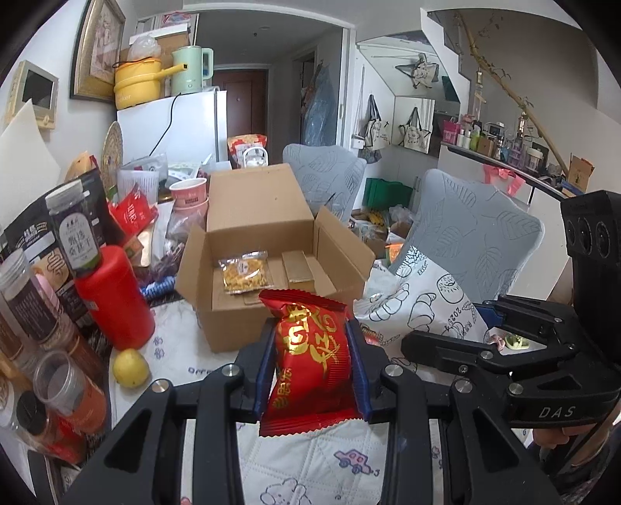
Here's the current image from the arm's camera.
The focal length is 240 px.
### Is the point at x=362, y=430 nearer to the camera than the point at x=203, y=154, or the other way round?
That would be the point at x=362, y=430.

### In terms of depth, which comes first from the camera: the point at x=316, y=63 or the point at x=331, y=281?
Going with the point at x=331, y=281.

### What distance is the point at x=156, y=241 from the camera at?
It's about 42.4 centimeters away.

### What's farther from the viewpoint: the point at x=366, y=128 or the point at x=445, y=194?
The point at x=366, y=128.

